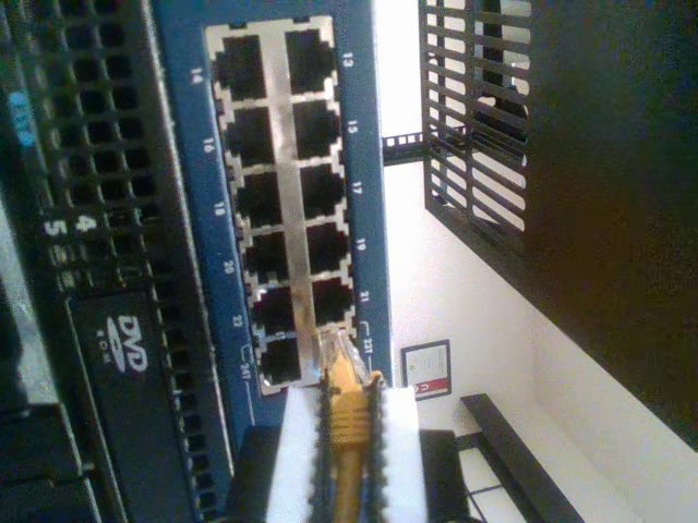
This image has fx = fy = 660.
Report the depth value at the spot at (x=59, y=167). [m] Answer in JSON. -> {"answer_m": 0.12}
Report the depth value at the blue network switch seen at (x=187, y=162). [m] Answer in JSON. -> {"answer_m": 0.14}
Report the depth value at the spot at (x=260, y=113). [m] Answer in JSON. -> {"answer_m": 0.14}
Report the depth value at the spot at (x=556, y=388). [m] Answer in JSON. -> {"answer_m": 3.20}
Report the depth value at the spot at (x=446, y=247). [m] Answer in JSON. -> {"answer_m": 3.01}
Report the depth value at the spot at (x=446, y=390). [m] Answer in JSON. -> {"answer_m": 3.26}
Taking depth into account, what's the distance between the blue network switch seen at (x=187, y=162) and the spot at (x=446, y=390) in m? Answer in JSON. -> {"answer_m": 3.23}
